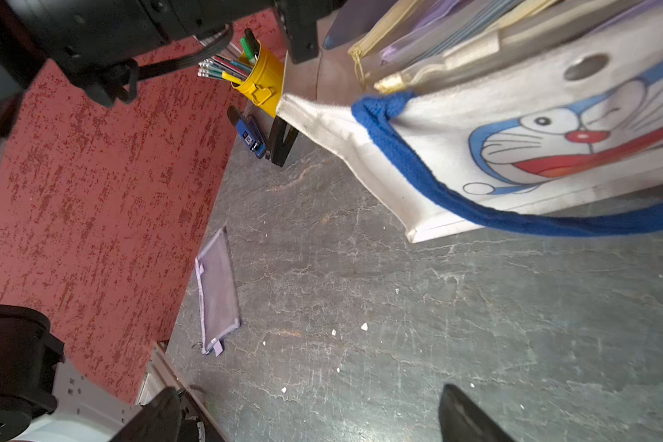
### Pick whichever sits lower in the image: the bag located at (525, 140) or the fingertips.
the fingertips

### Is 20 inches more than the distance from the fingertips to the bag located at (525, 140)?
yes

